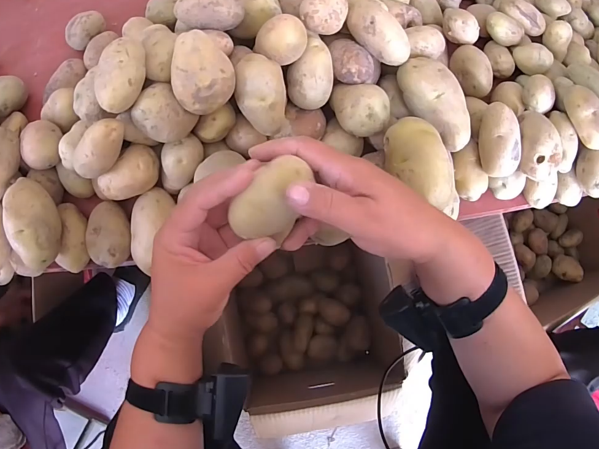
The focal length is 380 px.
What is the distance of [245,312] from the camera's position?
2.499 ft

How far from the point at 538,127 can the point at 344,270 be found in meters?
0.50

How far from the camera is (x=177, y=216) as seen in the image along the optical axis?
25.9cm

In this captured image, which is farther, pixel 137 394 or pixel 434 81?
pixel 434 81

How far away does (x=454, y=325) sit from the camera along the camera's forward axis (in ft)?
0.91

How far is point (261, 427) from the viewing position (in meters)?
0.57

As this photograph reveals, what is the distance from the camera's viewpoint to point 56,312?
561mm

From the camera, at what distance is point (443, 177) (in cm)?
33.7

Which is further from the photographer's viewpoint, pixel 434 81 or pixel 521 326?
pixel 434 81

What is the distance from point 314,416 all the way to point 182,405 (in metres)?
0.36

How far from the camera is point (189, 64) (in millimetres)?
291

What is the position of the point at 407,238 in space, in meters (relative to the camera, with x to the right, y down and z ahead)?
(0.074, 0.010, 0.250)

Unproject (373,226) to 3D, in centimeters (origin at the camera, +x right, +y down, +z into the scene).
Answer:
(4.9, 0.1, 24.7)

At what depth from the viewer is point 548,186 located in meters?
0.42

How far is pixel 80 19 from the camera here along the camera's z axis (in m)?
0.39

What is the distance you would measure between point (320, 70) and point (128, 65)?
7.35 inches

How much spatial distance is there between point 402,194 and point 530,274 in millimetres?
766

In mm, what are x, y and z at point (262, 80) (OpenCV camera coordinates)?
(-31, -127, 317)

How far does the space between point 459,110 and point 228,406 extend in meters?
0.37

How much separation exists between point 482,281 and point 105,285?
632 mm
